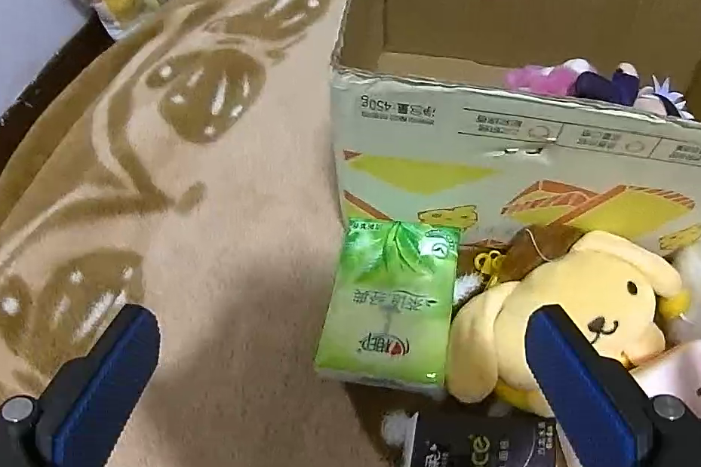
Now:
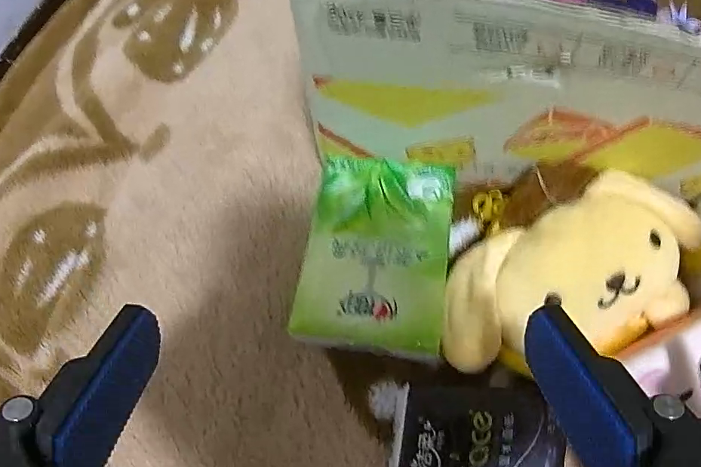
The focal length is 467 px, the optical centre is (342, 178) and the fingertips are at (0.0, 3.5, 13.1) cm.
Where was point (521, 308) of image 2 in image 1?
[515, 343]
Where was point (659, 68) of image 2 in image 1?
[631, 144]
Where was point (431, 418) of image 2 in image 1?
[436, 441]
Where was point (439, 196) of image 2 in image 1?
[446, 253]
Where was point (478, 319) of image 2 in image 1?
[478, 356]
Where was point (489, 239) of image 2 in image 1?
[488, 290]
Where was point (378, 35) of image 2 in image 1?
[400, 120]
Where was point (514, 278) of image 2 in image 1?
[510, 320]
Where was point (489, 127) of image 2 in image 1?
[489, 195]
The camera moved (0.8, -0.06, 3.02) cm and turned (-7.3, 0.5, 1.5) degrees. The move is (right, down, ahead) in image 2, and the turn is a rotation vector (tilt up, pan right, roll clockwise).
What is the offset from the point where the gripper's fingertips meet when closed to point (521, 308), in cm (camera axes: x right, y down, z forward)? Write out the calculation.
Same point in image 1: (515, 343)
Lens distortion: too large to triangulate
Depth by eye: about 15.1 cm
Right of the camera: about 6.3 cm
Down from the camera: about 4.6 cm
From the fingertips = (right, down, depth) - fingertips = (6.3, 4.6, 15.1) - (0.0, 3.5, 13.1) = (6.3, 1.1, 2.0) cm
Between the fingers? no
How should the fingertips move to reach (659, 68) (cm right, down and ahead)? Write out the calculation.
Same point in image 1: (631, 144)
Lens distortion: too large to triangulate
Depth by eye: about 11.3 cm
Right of the camera: about 9.5 cm
Down from the camera: about -3.3 cm
From the fingertips = (right, down, depth) - fingertips = (9.5, -3.3, 11.3) - (0.0, 3.5, 13.1) = (9.5, -6.8, -1.8) cm
Between the fingers? no
